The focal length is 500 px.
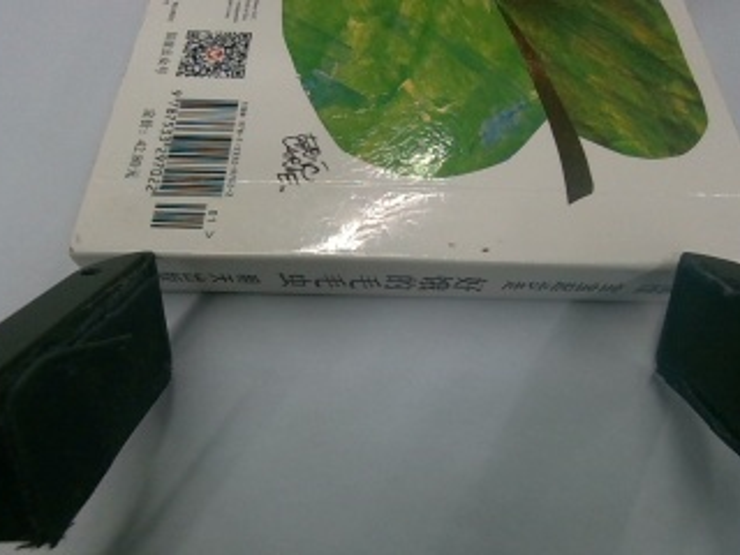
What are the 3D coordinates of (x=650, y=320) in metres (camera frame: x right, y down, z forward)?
(0.058, 0.009, 0.102)

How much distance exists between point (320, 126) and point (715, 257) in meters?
0.070

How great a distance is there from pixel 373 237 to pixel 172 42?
0.060 m

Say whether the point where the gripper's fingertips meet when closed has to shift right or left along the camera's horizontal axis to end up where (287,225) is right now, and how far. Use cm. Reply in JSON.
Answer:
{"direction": "left", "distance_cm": 2.6}

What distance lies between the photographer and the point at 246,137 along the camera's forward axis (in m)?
0.091

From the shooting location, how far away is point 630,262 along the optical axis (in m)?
0.083

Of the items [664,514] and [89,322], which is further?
[664,514]

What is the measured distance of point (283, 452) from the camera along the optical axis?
0.092m

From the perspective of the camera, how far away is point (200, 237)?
0.084 m

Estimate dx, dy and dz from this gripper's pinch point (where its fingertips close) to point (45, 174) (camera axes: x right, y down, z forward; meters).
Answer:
(-0.087, -0.026, 0.005)

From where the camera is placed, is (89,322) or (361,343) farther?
(361,343)

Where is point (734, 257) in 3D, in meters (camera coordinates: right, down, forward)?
(0.062, -0.003, 0.083)

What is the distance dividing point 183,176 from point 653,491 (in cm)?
10.1

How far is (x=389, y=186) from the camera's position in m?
0.087

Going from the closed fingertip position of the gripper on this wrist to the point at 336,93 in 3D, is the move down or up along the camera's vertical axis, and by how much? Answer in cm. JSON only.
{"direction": "up", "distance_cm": 3.7}

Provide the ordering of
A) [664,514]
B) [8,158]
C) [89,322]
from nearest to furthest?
[89,322] → [664,514] → [8,158]

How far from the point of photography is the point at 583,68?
0.098 metres

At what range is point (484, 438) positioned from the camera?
0.305 feet

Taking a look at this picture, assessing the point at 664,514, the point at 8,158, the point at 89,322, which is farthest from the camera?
the point at 8,158

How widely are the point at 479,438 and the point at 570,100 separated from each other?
0.066m

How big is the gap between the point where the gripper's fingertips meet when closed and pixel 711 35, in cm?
10.9

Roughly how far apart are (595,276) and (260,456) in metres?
0.068

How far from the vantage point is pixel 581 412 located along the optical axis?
0.311ft

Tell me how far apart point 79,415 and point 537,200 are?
0.077 meters

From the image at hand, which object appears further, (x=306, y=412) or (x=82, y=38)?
(x=82, y=38)

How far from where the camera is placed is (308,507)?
0.088 m

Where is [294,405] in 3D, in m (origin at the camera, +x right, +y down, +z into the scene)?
(-0.014, 0.024, 0.096)
